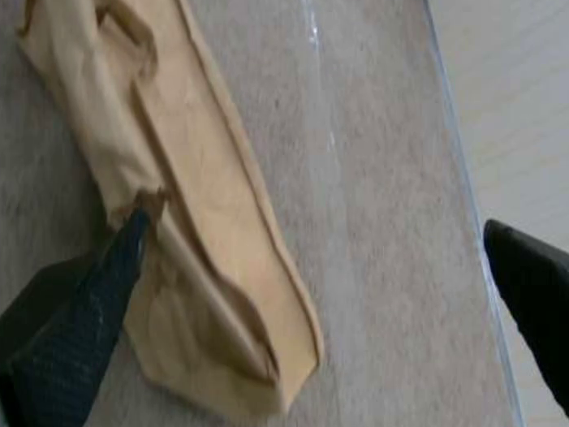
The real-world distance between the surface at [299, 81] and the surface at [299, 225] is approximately 10.6 cm.
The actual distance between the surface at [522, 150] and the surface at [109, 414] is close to 63.4 cm.
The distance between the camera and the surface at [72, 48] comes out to 15.1 cm.
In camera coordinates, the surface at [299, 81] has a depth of 35.5 cm.
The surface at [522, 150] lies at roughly 60.8 cm from the camera.
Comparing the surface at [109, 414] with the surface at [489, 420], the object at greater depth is the surface at [489, 420].
